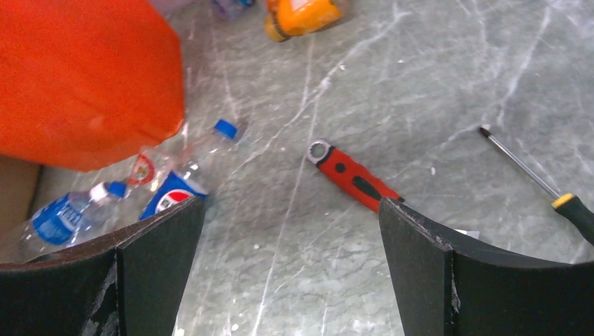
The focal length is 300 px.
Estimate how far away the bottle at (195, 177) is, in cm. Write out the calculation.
Actual size ~ 6.2 cm
Opposite edges: (175, 164), (214, 190)
Apparent size = sqrt((214 - 175)**2 + (190 - 164)**2) = 47 px
Distance = focal length * actual size / apparent size = 300 * 6.2 / 47 = 39.6 cm
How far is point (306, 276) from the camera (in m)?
0.35
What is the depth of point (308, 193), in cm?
37.8
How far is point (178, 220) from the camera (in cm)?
12.1
